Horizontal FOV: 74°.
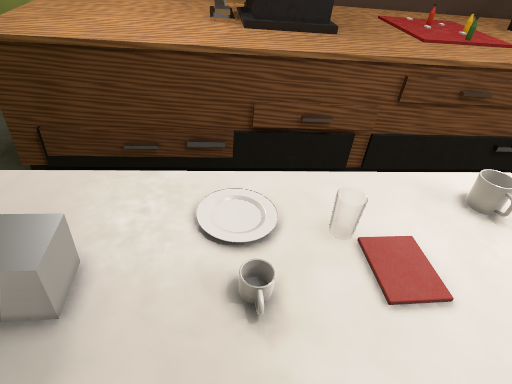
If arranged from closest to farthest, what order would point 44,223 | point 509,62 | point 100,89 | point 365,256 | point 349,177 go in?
point 44,223 < point 365,256 < point 349,177 < point 100,89 < point 509,62

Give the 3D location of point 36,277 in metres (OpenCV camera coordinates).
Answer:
(-0.337, 0.131, 0.521)

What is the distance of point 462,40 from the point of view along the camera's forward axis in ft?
9.442

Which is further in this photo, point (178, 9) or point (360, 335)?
point (178, 9)

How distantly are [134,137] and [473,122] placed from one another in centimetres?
271.4

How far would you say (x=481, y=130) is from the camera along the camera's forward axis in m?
2.863

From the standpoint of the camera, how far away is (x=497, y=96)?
2.634 meters

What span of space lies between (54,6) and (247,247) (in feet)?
9.703

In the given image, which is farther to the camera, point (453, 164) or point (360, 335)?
point (453, 164)

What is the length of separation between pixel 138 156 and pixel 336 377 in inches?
92.66

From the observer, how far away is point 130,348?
56.1 centimetres

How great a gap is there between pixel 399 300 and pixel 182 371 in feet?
1.398

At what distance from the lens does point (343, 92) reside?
2.508 m

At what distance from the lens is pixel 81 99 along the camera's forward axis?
2.316 metres

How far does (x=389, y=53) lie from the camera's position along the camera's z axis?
7.927ft

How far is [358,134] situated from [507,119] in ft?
4.183

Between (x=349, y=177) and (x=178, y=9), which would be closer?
(x=349, y=177)

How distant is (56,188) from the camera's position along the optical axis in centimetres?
86.8

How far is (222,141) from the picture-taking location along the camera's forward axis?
2.562 metres

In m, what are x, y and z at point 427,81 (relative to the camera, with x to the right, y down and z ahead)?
(1.258, -0.811, 2.488)

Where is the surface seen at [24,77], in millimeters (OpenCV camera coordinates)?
(-1493, -738, 2187)

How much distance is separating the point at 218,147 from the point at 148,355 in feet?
7.088

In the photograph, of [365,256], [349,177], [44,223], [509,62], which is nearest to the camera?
[44,223]
